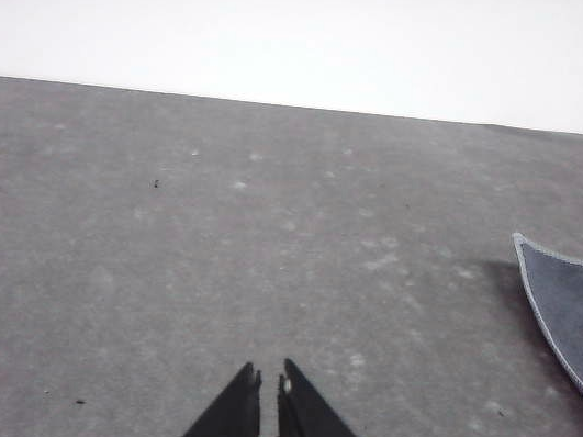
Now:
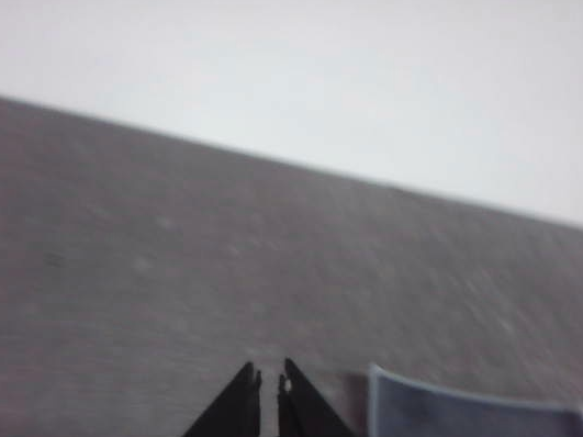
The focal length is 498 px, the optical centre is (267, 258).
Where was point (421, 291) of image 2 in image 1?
[546, 197]
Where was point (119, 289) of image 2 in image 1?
[223, 206]
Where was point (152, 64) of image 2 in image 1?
[226, 34]
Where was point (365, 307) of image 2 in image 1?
[485, 211]
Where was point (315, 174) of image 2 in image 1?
[401, 122]
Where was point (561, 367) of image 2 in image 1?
out of view
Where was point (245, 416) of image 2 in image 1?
on the gripper
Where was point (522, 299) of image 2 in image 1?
out of view
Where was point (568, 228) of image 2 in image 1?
out of view
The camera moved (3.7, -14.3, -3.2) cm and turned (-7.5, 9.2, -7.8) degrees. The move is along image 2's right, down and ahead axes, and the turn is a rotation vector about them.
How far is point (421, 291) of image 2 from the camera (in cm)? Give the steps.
Match in image 1: (546, 197)
Lens distortion: small
With the camera's turn undone = (546, 197) rotated by (7.5, -9.2, 7.8) degrees = (463, 168)
Disparity in y = 168 - 291 = -123 px
Pixels from centre = 168 - 258 = -90 px
Depth = (focal length · move down - pixels from centre · move ahead) / disparity = (498 · (-14.3) - (-90) · (-3.2)) / (-123) = (-7121.4 - 288) / (-123) = -7409.4 / (-123) = 60.2 cm
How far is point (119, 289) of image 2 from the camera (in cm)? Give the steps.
Match in image 1: (223, 206)
Lens distortion: small
With the camera's turn undone = (223, 206) rotated by (7.5, -9.2, 7.8) degrees = (151, 125)
Disparity in y = 125 - 289 = -164 px
Pixels from centre = 125 - 258 = -133 px
Depth = (focal length · move down - pixels from centre · move ahead) / disparity = (498 · (-14.3) - (-133) · (-3.2)) / (-164) = (-7121.4 - 425.6) / (-164) = -7547 / (-164) = 46.0 cm
